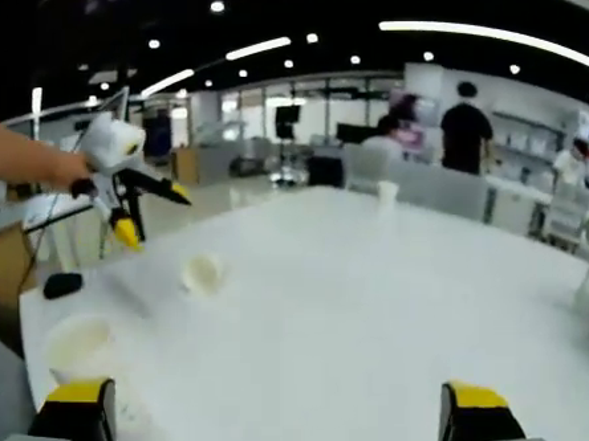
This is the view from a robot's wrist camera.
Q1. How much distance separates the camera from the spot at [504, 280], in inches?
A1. 19.4 in.

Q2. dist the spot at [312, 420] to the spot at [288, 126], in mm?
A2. 5378 mm.

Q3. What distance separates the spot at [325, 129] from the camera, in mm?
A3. 6220 mm.

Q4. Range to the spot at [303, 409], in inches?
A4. 9.3 in.

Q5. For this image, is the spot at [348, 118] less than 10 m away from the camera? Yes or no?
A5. Yes.

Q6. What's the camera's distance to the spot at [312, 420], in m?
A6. 0.223 m.

